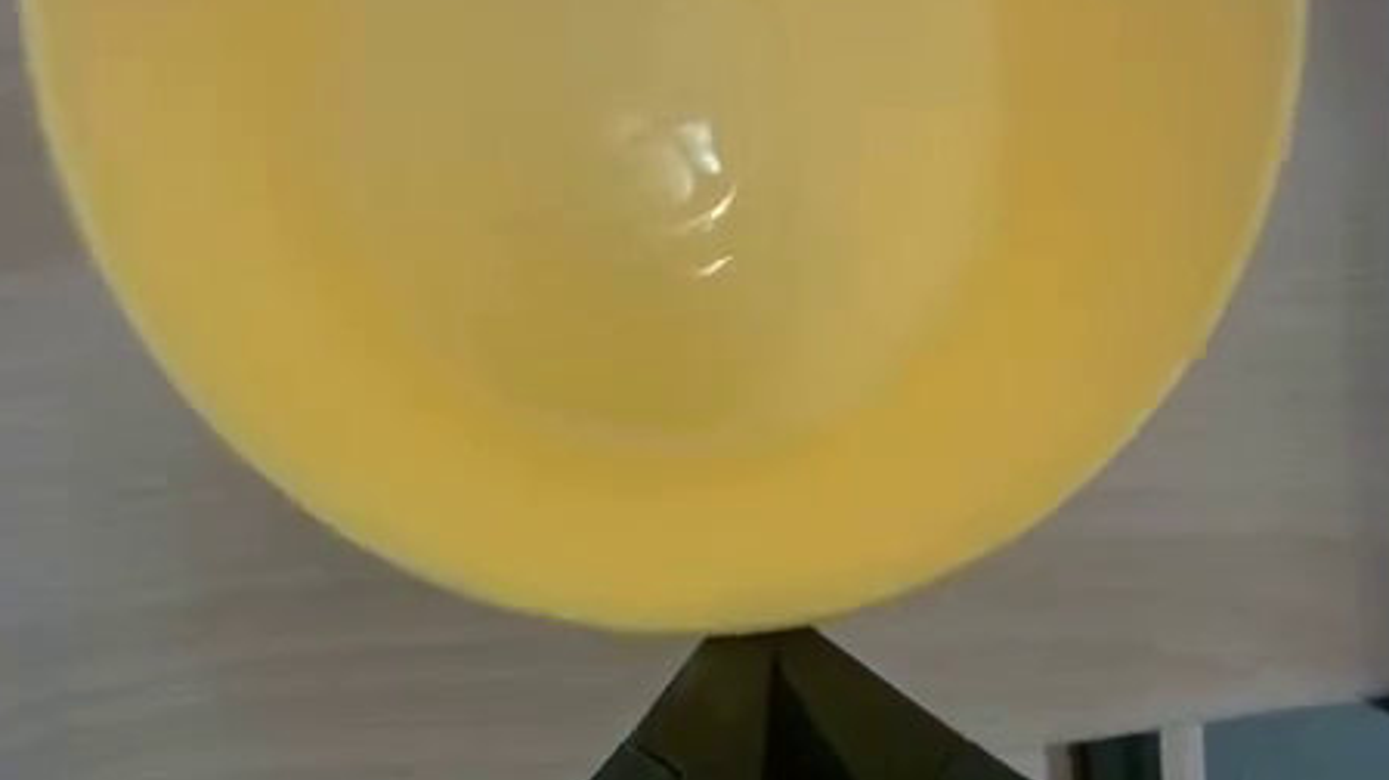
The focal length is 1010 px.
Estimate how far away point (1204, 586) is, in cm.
16.7
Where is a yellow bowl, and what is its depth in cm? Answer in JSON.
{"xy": [672, 239], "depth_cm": 14.3}
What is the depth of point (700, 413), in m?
0.140
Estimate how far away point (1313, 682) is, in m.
0.170
